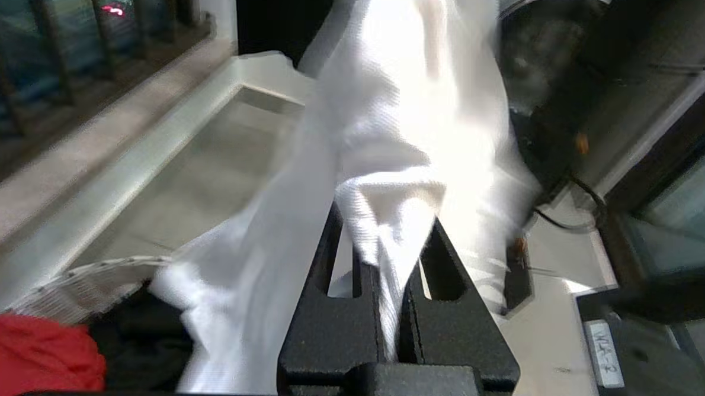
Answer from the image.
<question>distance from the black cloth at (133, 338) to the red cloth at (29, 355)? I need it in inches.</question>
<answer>4.7</answer>
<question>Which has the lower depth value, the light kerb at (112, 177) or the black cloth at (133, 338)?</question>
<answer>black cloth</answer>
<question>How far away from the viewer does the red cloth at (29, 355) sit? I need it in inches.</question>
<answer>17.7</answer>
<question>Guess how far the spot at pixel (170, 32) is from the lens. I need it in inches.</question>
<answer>43.8</answer>
